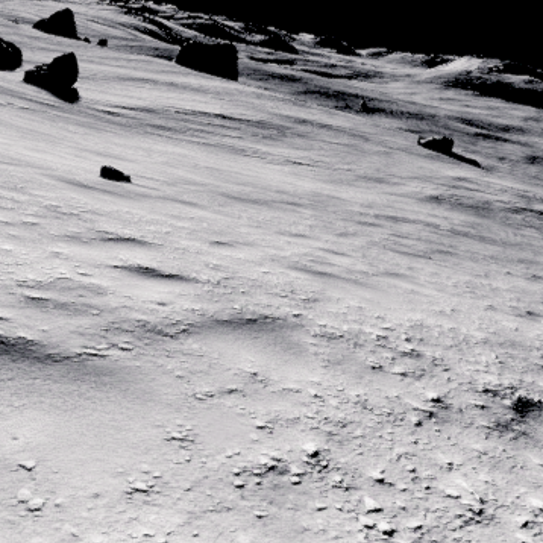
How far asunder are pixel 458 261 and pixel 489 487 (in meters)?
8.57

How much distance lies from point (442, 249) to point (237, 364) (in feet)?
30.7

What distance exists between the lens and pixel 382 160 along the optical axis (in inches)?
1139

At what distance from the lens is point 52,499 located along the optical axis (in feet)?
5.32

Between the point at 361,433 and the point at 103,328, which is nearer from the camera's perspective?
the point at 361,433

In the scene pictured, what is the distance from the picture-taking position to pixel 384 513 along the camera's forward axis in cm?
196

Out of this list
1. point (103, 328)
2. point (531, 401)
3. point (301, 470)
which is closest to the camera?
point (301, 470)

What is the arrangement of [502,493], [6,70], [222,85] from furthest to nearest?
[222,85] > [6,70] > [502,493]

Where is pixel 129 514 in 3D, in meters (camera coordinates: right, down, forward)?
(-0.48, 0.83, 1.63)

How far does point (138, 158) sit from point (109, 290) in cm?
1158

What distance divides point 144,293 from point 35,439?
1.98 metres

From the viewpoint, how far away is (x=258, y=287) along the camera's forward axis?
4.79 metres

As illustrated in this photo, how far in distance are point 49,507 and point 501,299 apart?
7570mm

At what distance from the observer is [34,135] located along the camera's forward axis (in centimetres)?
1386

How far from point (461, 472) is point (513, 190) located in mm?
30743

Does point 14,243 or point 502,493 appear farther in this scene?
point 14,243

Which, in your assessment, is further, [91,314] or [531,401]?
[531,401]

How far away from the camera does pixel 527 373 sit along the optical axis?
13.9ft

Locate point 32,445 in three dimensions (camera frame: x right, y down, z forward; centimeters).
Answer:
(-89, 66, 187)

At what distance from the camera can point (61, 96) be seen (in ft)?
90.2

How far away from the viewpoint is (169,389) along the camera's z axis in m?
2.54

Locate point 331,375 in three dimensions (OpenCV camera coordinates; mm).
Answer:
(415, 709, 3200)

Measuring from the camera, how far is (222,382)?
276 centimetres
